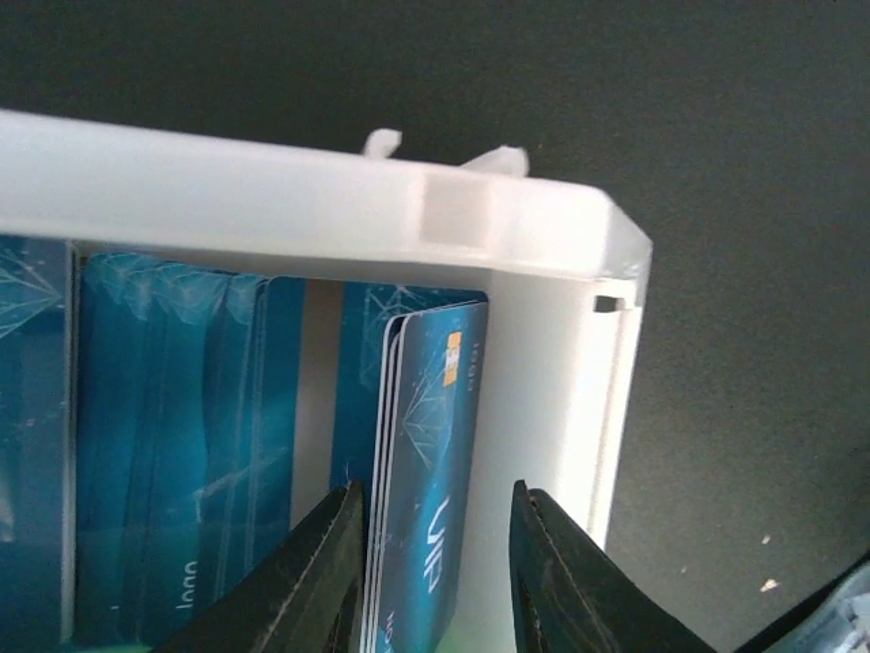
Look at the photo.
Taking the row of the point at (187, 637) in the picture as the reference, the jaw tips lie above it.
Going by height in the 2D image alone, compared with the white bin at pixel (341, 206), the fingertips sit lower.
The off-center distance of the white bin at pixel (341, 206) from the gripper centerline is 0.011 m to the left.
